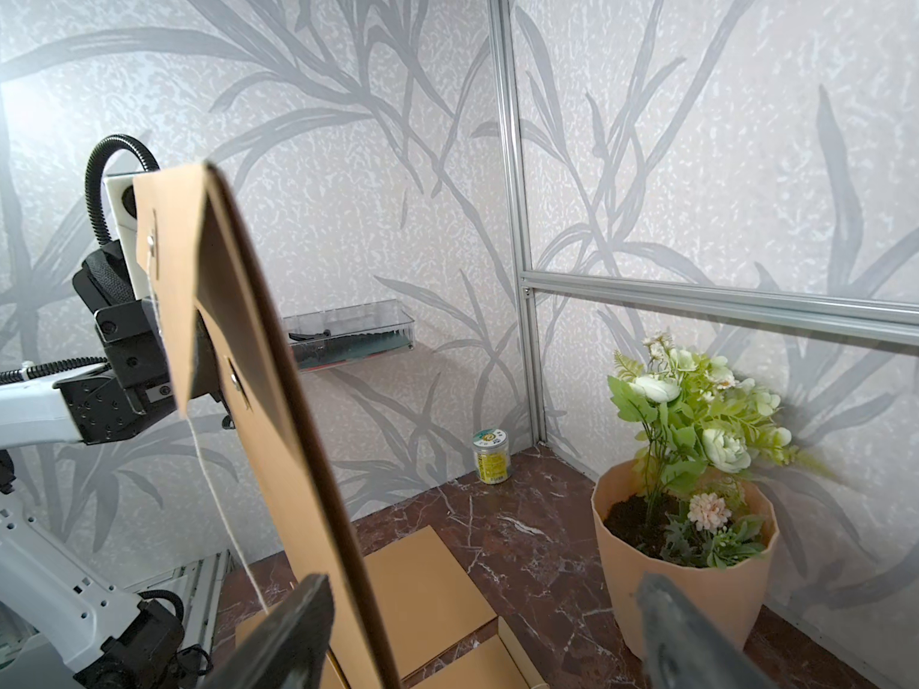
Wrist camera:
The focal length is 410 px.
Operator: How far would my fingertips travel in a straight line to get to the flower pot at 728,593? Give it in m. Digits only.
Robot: 0.433
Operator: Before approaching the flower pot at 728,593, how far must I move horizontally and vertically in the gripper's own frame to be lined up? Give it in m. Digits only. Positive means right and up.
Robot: 0.247, -0.290
